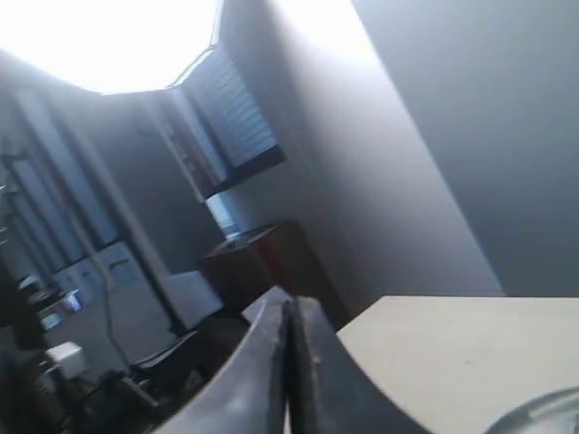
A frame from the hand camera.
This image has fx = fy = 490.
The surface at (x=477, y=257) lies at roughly 144 centimeters from the camera.
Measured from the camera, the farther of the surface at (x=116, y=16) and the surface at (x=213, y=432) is the surface at (x=116, y=16).
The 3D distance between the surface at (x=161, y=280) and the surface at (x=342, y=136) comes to 135 centimeters.
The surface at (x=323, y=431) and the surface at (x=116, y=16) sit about 128 centimeters from each other.
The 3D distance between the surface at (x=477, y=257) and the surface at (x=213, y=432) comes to 149 centimeters.
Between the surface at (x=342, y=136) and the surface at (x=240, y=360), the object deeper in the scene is the surface at (x=342, y=136).
